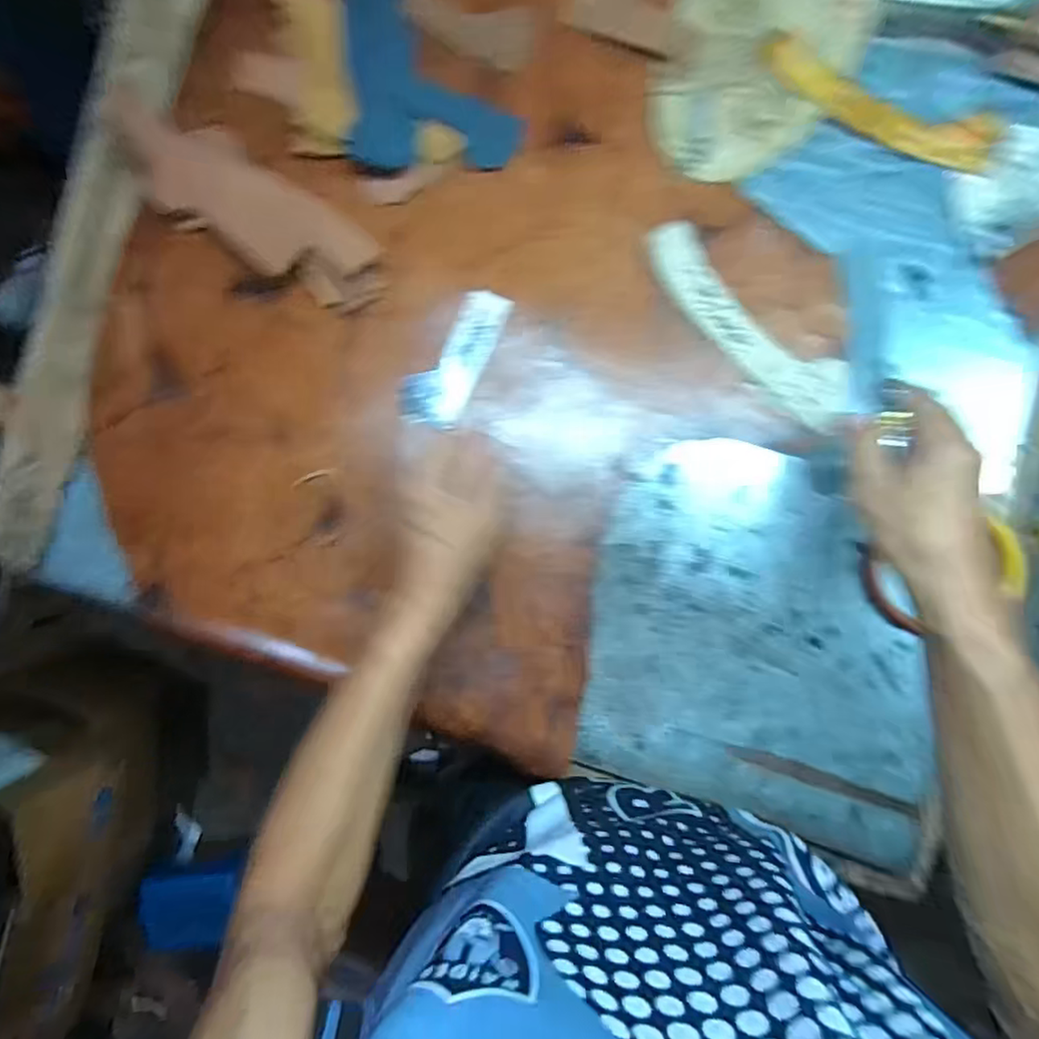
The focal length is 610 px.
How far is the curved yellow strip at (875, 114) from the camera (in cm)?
47.6
